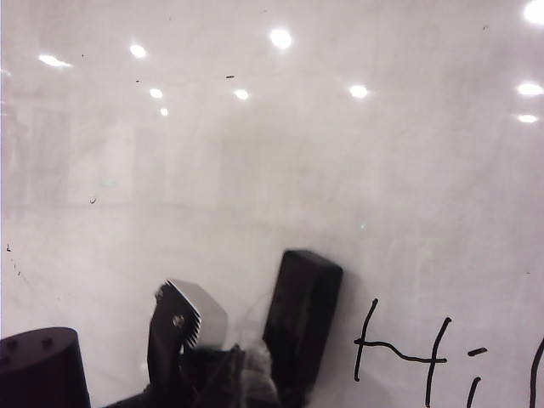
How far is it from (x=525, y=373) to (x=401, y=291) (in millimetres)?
93

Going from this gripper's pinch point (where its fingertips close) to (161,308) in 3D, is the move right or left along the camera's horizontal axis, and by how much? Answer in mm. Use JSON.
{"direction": "left", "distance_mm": 72}

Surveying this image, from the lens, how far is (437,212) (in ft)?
0.936

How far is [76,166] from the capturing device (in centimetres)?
51.7

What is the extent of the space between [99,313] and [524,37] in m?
0.524

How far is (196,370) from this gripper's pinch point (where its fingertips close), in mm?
176

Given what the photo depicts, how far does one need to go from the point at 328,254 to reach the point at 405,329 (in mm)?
84

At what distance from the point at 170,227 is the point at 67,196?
0.646 feet

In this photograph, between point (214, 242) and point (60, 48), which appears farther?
point (60, 48)

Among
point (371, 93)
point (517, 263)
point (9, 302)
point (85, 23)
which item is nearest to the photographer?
point (517, 263)

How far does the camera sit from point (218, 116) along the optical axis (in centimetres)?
39.2

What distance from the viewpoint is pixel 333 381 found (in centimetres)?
33.4

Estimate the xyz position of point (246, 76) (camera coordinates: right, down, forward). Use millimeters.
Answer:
(-29, -121, 374)

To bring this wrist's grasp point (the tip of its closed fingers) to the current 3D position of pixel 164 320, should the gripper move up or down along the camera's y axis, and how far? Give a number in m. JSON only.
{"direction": "down", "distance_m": 0.043}

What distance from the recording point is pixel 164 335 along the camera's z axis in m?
0.261

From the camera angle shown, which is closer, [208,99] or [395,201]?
[395,201]

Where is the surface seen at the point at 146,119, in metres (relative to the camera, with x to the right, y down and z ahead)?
(-0.150, -0.096, 0.446)

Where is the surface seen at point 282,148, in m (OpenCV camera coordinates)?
(0.005, -0.050, 0.354)

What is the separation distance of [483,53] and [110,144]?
410mm

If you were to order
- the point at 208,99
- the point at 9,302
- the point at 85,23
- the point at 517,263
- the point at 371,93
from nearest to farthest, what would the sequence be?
the point at 517,263
the point at 371,93
the point at 208,99
the point at 85,23
the point at 9,302

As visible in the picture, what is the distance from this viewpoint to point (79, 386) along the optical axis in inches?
9.20

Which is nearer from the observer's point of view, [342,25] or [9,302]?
[342,25]

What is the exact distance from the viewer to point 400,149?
29.8 centimetres

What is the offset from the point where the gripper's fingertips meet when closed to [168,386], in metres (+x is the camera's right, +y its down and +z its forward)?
(-0.060, 0.081, 0.154)

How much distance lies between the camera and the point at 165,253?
17.15 inches

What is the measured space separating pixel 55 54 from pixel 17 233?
10.93 inches

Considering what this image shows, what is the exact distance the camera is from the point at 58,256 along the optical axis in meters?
0.544
